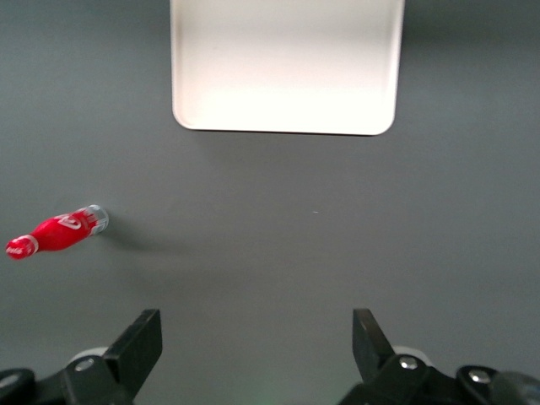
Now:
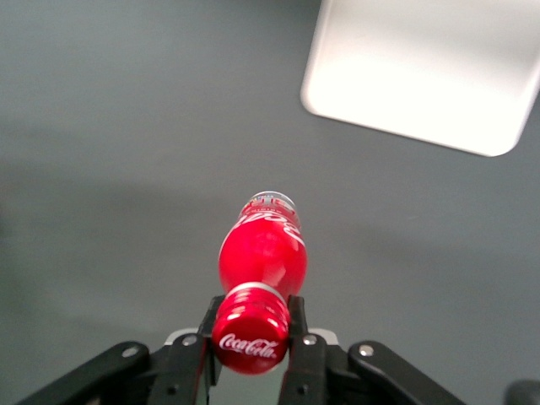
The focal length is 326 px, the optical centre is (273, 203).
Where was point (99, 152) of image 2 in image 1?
out of view
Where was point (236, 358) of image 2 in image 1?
moved
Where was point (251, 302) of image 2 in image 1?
moved
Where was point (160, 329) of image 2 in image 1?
hidden
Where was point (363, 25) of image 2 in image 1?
[215, 38]
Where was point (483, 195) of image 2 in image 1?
[382, 175]
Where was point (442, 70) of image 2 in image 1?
[303, 62]
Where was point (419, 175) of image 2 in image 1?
[310, 167]
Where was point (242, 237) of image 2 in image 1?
moved
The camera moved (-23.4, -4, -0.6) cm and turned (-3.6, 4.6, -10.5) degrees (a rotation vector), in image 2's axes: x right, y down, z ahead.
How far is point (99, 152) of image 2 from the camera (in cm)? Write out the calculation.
Match in image 1: out of view, so can't triangulate
Estimated depth ≈ 58.8 cm
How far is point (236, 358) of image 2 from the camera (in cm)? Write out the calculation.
Match in image 1: it moved, so can't triangulate
Estimated depth ≈ 11.4 cm
